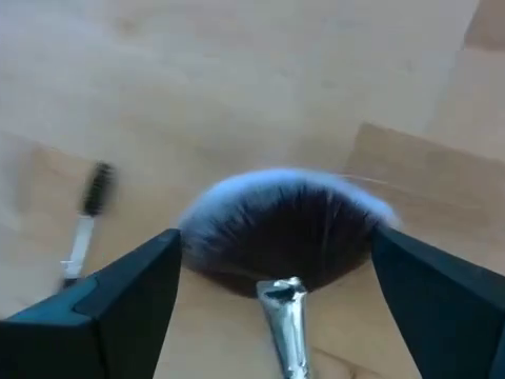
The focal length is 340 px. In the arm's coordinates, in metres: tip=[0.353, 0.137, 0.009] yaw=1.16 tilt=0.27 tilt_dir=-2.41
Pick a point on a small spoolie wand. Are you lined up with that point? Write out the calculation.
Small spoolie wand: pixel (88, 215)
Where the gripper would land: (285, 242)
Gap right in the image ≈ -0.085 m
Gap up in the image ≈ -0.002 m
Image right, in the arm's axes = (cos(yaw), sin(yaw)) = (cos(1.16), sin(1.16)) = (0.399, 0.917)
Image up, in the arm's axes = (-sin(yaw), cos(yaw)) = (-0.917, 0.399)
Move = gap right × image right + gap up × image up = -0.085 × (0.399, 0.917) + (-0.002) × (-0.917, 0.399) = (-0.032, -0.079) m
Target = tip + move = (0.353, 0.137) + (-0.032, -0.079) = (0.321, 0.058) m
Distance to move = √((-0.032)² + (-0.079)²) = 0.085 m
Lined up (within 0.02 m)? 0.085 ≥ 0.02, so no
